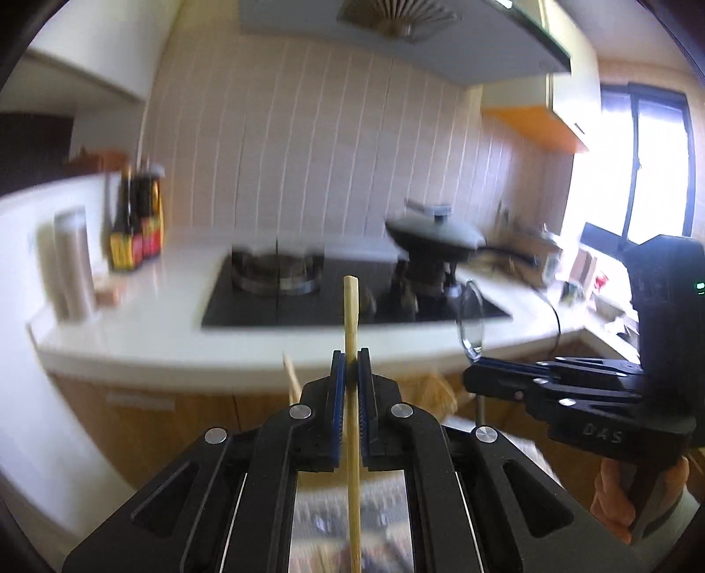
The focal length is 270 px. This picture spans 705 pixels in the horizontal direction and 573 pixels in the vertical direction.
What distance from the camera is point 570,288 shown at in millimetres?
868

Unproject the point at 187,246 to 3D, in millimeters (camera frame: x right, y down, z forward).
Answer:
(-541, -153, 768)

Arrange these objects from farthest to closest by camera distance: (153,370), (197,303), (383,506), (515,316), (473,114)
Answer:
(473,114) > (515,316) > (197,303) > (153,370) > (383,506)

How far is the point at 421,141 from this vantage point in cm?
87.7

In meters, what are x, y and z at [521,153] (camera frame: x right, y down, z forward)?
(0.838, -0.686, 1.015)

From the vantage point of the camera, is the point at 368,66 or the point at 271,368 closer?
the point at 271,368

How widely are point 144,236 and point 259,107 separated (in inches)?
20.51

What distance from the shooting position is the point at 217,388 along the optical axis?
34.3 centimetres

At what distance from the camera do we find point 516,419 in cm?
73.4

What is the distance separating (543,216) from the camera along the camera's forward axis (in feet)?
3.761

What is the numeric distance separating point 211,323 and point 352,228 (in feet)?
2.131

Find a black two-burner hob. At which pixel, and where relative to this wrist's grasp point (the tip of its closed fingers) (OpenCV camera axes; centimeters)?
(309, 304), offset (-8.6, -1.0, 40.9)

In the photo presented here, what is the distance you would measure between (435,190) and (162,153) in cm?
100.4

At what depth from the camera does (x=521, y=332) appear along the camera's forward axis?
22.45 inches

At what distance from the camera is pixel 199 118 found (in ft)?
2.045

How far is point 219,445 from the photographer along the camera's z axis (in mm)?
63

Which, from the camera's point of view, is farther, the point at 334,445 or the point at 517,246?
the point at 517,246

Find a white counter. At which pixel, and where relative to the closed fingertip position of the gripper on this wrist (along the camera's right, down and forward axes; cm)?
(150, 326), offset (-34.2, 2.3, 23.5)

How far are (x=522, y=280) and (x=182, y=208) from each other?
4.372ft
